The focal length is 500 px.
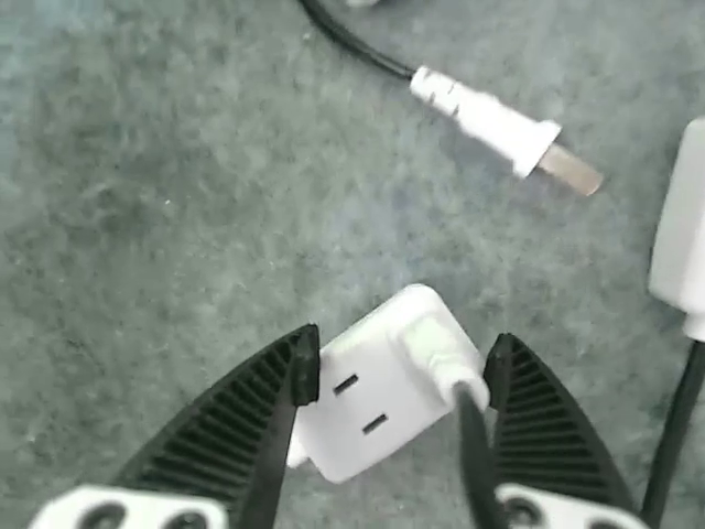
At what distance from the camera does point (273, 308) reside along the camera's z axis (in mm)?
146

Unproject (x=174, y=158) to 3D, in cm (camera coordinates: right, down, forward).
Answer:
(-5.0, -2.9, 14.6)

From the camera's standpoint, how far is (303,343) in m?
0.125

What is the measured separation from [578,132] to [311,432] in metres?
0.113

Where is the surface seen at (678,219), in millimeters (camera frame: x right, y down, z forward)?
(90, -11, 136)

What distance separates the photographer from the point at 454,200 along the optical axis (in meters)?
0.143

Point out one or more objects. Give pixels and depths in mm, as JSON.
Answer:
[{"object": "loose plug", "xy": [491, 119], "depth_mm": 130}, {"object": "white socket", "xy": [376, 407], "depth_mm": 138}]

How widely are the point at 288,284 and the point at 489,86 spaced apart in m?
0.080

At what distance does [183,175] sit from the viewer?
14.6 cm

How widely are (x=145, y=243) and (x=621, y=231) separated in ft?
0.448

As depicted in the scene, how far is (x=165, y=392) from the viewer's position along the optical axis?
5.80 inches

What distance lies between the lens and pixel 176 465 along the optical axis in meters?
0.086

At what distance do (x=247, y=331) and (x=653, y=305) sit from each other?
0.117 metres

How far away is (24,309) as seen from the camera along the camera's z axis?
14.8 cm

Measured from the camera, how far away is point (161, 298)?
147mm
